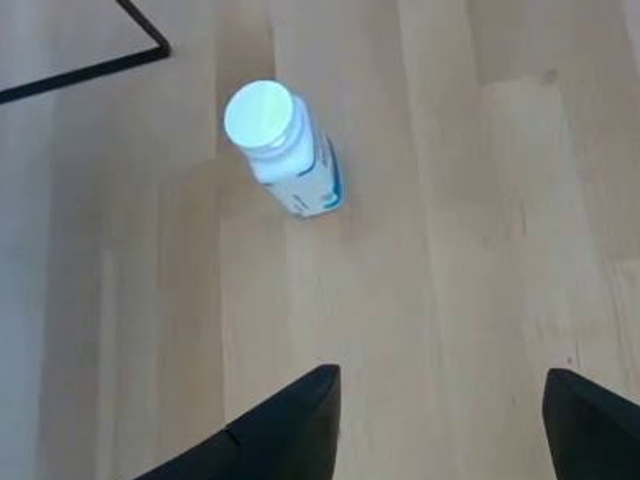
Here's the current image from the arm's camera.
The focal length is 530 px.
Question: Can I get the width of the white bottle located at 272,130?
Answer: Probably around 4.3 cm.

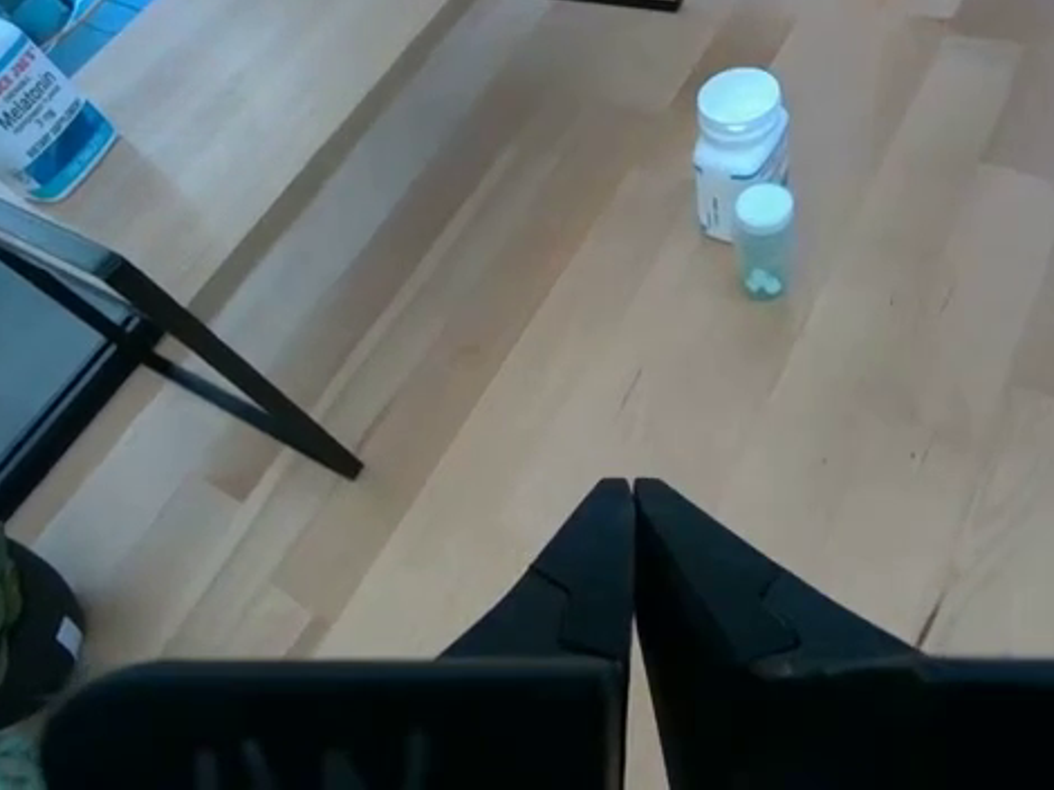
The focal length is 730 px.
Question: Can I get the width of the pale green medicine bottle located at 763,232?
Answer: Probably around 2.7 cm.

